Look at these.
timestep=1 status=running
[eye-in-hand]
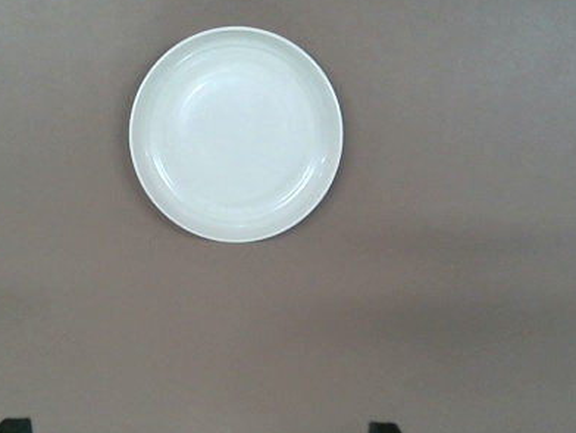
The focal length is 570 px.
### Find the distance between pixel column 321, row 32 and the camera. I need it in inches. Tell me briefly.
21.2 inches, roughly.

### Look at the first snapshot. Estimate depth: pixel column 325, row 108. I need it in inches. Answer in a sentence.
That's 21.1 inches.

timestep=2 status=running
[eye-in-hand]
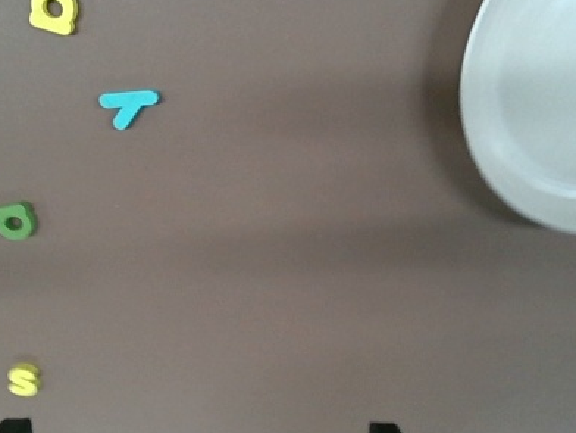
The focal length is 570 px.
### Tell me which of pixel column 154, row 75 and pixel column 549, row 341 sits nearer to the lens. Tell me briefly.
pixel column 154, row 75

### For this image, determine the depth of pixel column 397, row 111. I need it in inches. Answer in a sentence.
Pixel column 397, row 111 sits about 14.0 inches away.

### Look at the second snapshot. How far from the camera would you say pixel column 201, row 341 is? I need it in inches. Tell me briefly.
Roughly 16.2 inches from the viewpoint.

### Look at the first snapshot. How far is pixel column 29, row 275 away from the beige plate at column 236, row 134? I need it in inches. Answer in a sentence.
The distance is about 10.0 inches.

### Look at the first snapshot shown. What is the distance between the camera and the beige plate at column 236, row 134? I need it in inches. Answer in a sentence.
It's roughly 21.5 inches from the lens.

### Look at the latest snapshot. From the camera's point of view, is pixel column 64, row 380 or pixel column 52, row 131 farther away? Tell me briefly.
Pixel column 64, row 380.

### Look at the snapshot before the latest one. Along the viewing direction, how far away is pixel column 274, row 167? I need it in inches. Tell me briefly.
Looks like 21.9 inches.

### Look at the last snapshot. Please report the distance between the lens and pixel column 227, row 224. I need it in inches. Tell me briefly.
14.9 inches or so.

